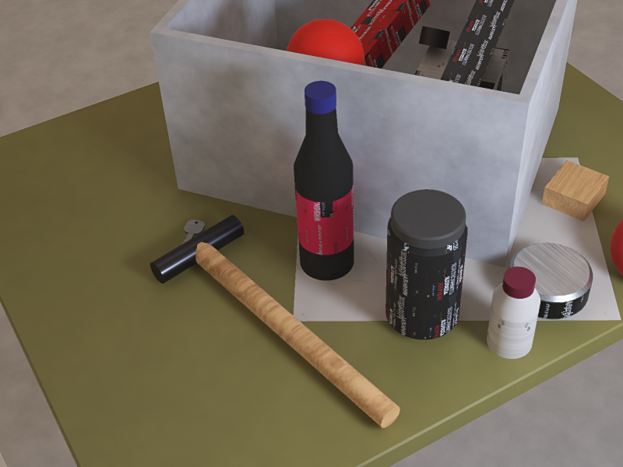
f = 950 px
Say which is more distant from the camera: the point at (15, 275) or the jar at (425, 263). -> the point at (15, 275)
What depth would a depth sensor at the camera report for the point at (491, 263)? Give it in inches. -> 41.0 inches
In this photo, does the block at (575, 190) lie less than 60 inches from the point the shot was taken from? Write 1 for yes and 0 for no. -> 1
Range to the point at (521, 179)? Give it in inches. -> 38.7 inches
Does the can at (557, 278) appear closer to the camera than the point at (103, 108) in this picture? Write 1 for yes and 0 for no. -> 1
